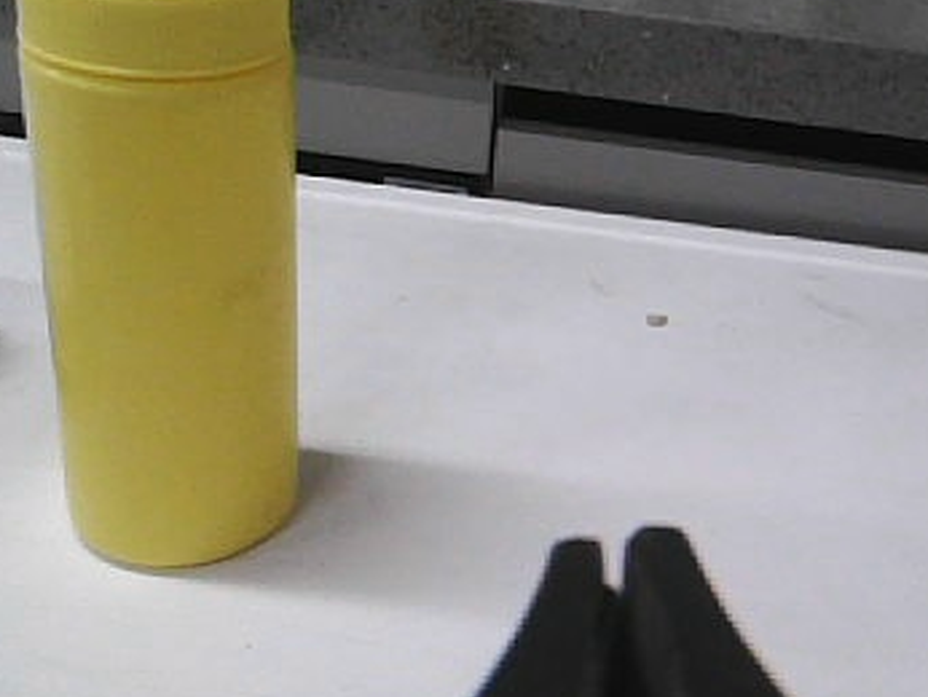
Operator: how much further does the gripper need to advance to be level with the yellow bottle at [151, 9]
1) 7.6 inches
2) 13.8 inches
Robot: 1
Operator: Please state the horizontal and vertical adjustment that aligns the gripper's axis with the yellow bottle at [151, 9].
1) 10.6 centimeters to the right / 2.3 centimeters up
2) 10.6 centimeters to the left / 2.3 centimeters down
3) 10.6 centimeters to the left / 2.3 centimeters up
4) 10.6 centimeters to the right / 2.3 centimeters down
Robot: 3
